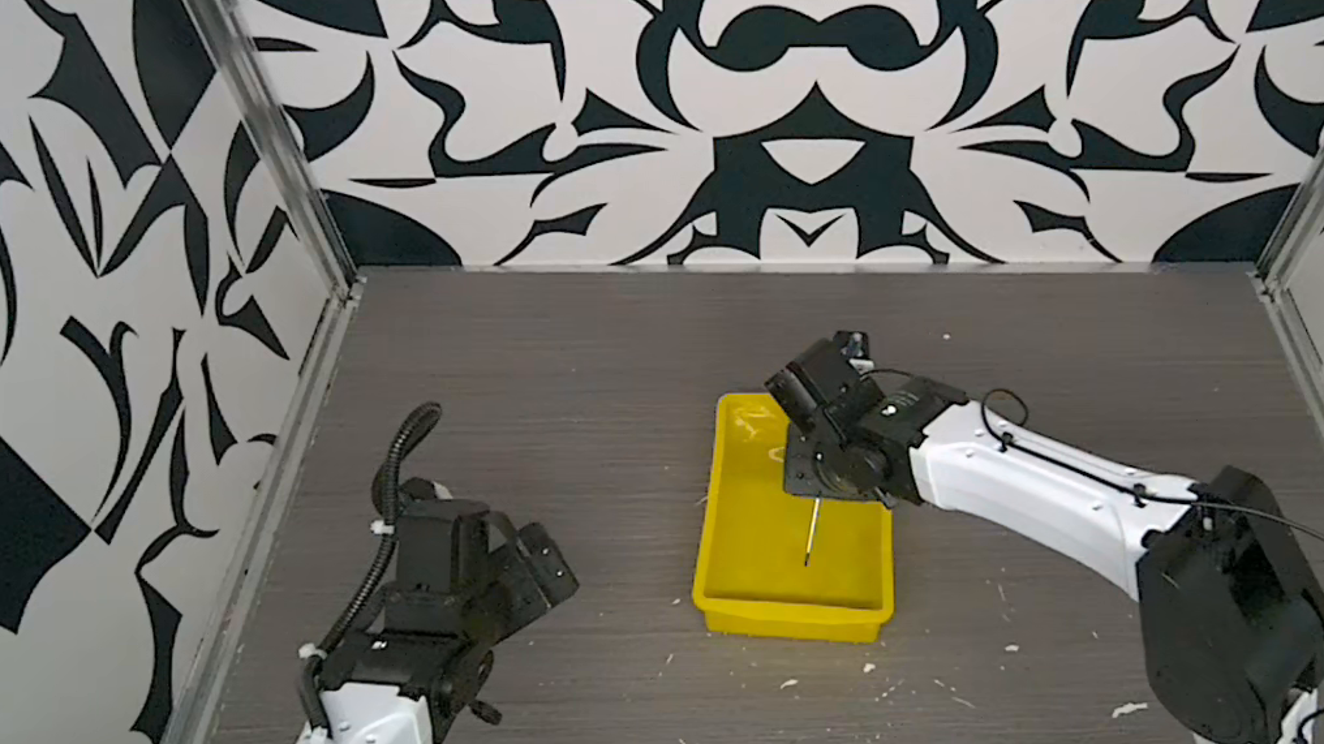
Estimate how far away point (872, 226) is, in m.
1.24
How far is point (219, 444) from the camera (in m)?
1.03
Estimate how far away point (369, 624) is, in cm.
65.9
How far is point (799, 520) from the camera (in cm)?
93.9
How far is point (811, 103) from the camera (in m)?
1.11
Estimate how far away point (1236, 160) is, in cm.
116.0
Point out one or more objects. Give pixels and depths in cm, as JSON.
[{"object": "aluminium corner frame post", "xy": [273, 132], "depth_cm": 109.4}]
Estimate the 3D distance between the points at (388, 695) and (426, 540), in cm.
11.2
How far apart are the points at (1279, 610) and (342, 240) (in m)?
1.12
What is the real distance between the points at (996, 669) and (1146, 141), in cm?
63.3
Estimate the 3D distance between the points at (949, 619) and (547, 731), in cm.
38.9
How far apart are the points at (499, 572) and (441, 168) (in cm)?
59.1
